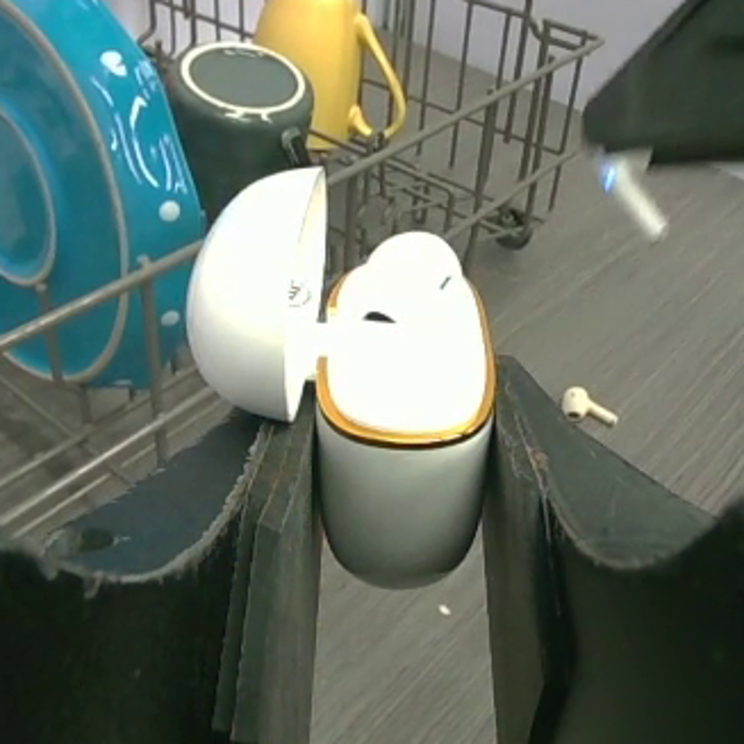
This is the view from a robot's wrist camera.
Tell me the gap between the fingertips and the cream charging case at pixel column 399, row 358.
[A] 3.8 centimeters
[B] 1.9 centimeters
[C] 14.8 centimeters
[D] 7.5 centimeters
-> A
